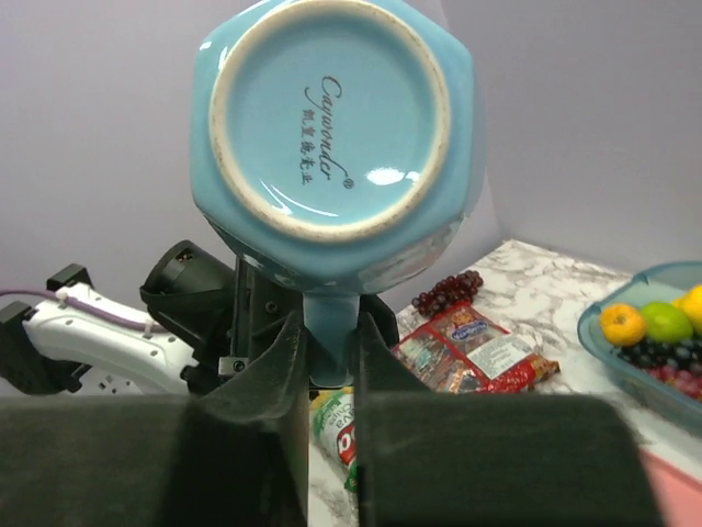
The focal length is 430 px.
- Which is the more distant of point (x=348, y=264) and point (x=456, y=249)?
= point (x=456, y=249)
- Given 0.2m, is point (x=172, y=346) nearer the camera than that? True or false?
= False.
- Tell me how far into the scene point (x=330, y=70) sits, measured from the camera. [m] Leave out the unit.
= 0.086
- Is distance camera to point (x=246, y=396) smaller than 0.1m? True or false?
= True.
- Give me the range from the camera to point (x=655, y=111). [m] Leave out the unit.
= 0.615
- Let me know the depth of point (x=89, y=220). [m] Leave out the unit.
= 0.670
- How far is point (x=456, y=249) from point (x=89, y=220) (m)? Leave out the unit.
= 0.748
